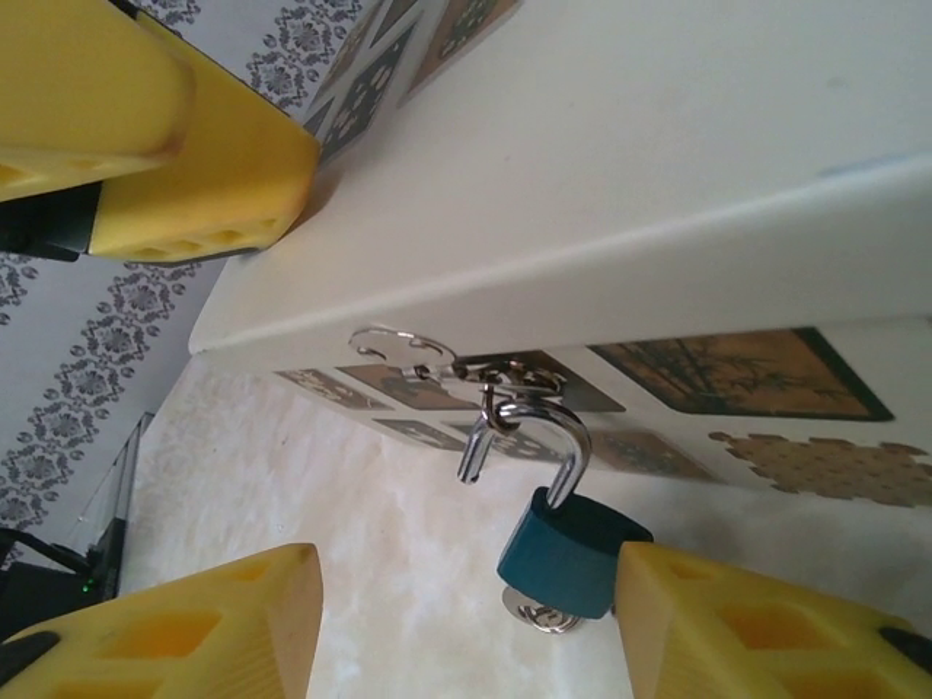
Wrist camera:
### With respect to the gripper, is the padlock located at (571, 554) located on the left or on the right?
Right

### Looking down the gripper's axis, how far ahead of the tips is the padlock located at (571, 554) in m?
0.008 m

